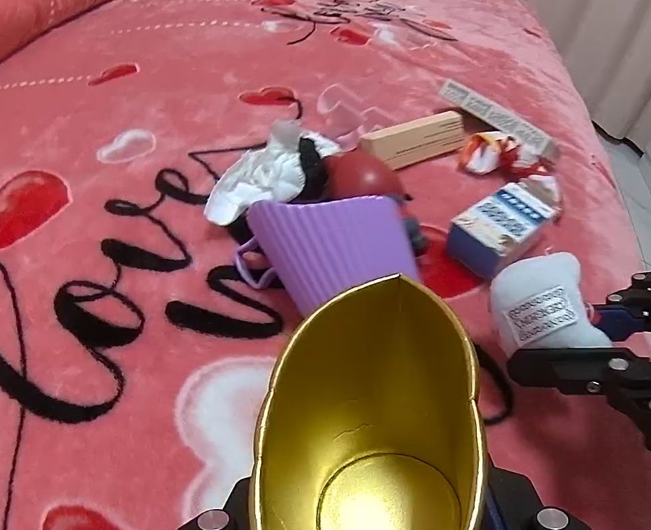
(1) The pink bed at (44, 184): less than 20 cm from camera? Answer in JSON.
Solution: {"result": false}
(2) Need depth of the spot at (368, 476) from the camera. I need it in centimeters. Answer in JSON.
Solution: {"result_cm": 10.6}
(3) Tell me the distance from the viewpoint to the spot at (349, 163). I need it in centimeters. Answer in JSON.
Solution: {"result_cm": 25.0}
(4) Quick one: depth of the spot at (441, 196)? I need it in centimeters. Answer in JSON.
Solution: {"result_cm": 27.8}
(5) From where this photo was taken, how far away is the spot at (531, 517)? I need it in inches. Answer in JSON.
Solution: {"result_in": 2.6}
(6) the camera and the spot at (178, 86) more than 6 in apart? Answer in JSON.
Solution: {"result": true}
